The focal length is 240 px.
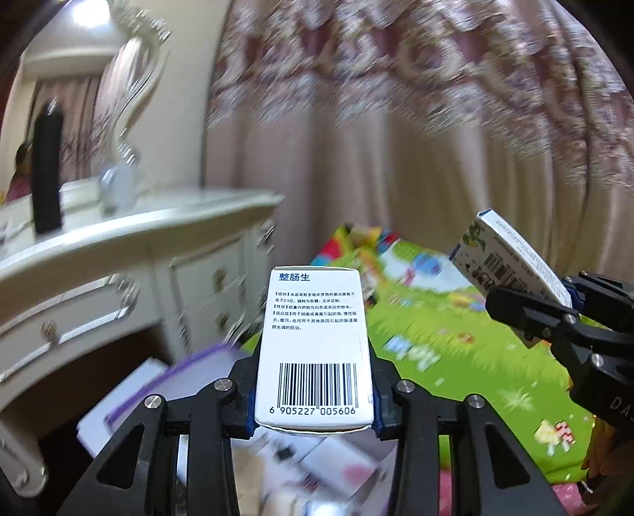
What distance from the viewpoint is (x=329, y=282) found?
0.104 meters

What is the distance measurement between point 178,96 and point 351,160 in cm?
67.4

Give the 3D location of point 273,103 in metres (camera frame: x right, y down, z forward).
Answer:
(-0.121, -0.526, 0.614)

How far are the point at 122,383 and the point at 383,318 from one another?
550 millimetres

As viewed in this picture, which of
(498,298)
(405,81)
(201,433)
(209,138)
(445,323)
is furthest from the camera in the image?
(209,138)

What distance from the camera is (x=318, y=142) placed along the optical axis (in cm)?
68.8

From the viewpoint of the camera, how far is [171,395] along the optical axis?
11.15 inches

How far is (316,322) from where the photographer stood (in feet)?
0.302

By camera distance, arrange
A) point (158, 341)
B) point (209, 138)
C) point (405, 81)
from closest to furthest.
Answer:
point (158, 341) → point (405, 81) → point (209, 138)

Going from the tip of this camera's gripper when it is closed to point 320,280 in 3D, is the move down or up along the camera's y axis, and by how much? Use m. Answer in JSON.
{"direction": "up", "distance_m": 0.032}

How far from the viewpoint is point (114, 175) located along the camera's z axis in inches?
11.23

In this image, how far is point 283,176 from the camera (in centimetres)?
73.8

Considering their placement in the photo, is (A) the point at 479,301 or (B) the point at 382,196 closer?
(A) the point at 479,301

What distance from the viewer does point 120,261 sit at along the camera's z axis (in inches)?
11.83

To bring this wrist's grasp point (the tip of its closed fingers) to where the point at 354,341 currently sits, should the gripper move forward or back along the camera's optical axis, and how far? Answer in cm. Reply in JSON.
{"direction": "back", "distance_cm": 4.4}

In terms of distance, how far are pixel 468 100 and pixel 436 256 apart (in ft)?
1.717

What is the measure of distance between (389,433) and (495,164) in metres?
0.766

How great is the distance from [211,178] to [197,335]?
61.5 cm

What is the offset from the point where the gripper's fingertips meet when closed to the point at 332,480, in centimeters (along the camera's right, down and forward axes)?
(2.6, 23.4, 10.4)

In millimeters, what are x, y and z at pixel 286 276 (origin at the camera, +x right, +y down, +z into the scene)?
(-11, 1, 105)

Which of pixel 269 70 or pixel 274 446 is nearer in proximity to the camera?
pixel 274 446

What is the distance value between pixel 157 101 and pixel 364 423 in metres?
0.966

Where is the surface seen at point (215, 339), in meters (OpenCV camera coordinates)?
(-0.229, 0.151, 0.528)

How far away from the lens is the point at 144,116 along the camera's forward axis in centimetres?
53.0

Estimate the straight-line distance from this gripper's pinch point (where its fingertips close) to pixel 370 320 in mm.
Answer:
362

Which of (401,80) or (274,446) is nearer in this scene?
(274,446)

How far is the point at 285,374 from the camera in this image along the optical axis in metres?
0.078
